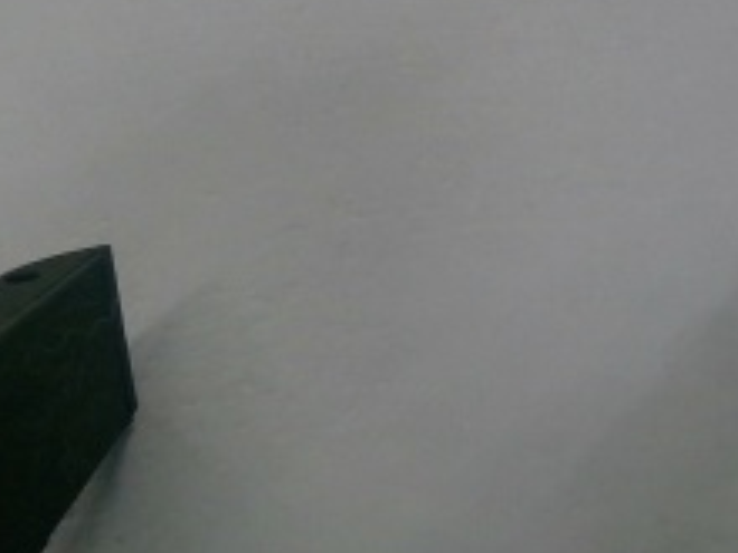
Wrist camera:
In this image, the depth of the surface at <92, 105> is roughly 12.2 cm.
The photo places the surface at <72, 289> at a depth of 7.9 cm.
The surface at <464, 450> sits 9.4 cm from the camera.
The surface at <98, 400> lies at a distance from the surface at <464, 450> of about 4.5 cm.
